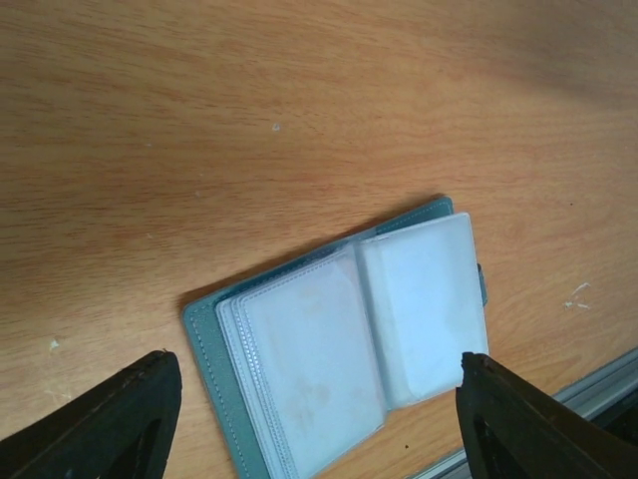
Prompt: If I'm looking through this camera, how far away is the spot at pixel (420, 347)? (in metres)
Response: 0.205 m

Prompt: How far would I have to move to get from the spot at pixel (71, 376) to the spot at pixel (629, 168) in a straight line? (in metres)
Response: 0.446 m

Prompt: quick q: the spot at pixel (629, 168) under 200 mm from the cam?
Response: no

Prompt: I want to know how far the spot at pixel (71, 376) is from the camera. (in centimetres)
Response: 13.5 cm

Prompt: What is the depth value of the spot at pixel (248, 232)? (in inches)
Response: 6.5 in

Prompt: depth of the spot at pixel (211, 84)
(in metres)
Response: 0.150 m

